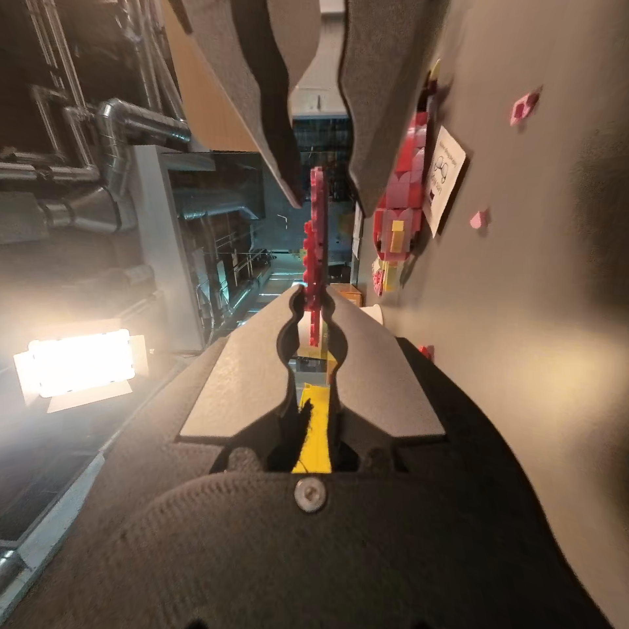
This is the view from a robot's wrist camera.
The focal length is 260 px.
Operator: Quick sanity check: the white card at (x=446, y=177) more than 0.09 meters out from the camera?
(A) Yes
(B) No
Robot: (A)
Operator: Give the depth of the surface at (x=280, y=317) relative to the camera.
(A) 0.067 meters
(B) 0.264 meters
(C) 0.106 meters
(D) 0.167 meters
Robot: (C)
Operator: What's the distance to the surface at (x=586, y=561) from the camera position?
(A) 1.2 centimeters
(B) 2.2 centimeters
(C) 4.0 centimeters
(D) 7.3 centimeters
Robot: (D)
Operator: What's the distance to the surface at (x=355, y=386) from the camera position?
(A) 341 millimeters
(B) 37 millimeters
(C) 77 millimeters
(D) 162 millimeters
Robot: (C)
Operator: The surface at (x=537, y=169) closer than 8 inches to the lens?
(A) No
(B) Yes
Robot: (B)
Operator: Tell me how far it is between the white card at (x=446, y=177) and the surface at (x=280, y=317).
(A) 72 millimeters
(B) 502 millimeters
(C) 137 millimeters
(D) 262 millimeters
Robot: (C)
